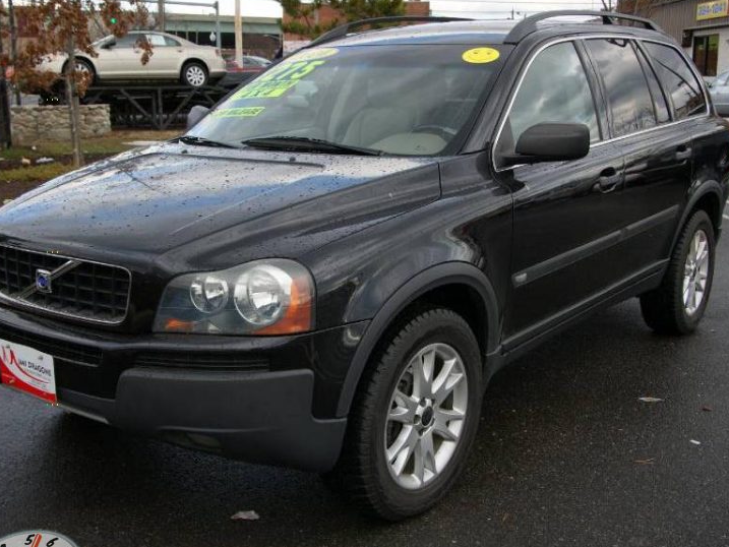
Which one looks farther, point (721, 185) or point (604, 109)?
point (721, 185)

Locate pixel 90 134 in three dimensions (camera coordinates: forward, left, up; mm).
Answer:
(18442, 6182, 3137)

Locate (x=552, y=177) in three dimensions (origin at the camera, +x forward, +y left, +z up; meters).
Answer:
(3.67, -0.83, 0.42)

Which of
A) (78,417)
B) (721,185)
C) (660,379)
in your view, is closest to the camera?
(78,417)

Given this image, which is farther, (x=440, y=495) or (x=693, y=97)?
(x=693, y=97)

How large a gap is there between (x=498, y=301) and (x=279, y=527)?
3.99ft

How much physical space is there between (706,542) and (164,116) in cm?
1937

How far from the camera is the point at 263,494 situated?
3.22 meters

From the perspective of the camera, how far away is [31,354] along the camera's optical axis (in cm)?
279

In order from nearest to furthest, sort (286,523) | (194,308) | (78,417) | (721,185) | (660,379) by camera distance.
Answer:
(194,308) < (286,523) < (78,417) < (660,379) < (721,185)

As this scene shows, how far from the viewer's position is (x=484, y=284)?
3190 millimetres

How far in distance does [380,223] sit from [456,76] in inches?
45.3

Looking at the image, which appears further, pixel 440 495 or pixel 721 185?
pixel 721 185

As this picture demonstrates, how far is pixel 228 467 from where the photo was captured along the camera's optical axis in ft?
11.3

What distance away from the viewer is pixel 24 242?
285 cm

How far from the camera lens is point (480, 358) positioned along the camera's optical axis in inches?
129

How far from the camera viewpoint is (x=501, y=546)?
2.89 meters

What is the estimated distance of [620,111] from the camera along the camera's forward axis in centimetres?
435

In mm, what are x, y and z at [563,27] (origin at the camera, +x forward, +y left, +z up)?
(4119, -984, 1215)

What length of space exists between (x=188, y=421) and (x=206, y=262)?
0.49 metres

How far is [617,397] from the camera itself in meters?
4.29

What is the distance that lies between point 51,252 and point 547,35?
8.11ft

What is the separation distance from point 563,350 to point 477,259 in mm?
2083
